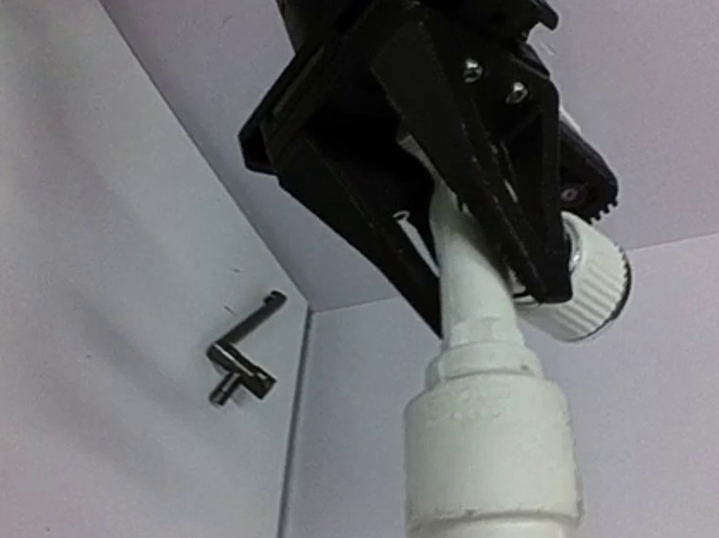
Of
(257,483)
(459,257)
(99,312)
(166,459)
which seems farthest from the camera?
(257,483)

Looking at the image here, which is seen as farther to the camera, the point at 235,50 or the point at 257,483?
the point at 257,483

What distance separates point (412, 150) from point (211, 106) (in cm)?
59.2

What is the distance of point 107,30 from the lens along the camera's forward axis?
0.604 m

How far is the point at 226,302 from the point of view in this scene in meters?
0.750

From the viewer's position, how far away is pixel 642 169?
0.749m

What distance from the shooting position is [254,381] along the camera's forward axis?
0.673 meters

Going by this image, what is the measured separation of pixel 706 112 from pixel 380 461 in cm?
64.9

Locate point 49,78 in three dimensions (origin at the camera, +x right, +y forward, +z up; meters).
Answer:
(-0.305, 0.510, 0.186)

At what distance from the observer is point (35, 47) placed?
1.617 ft

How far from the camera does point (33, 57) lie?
0.490m

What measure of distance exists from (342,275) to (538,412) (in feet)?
2.768

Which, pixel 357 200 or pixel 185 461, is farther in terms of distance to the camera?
pixel 185 461

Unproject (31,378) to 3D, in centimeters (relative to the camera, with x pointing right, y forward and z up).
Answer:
(-27.1, 43.4, -8.7)

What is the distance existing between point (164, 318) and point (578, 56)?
556 mm

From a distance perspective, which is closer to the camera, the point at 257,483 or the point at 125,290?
the point at 125,290

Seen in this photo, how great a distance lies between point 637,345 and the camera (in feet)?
2.491

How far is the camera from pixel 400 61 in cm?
14.2

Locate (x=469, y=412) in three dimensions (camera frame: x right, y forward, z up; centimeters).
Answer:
(2.0, 10.4, -2.6)

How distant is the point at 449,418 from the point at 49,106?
21.38 inches

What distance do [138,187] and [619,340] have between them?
2.149 feet

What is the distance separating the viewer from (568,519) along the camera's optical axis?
0.098 meters

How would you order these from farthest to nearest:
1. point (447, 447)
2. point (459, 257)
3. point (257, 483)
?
point (257, 483) > point (459, 257) > point (447, 447)
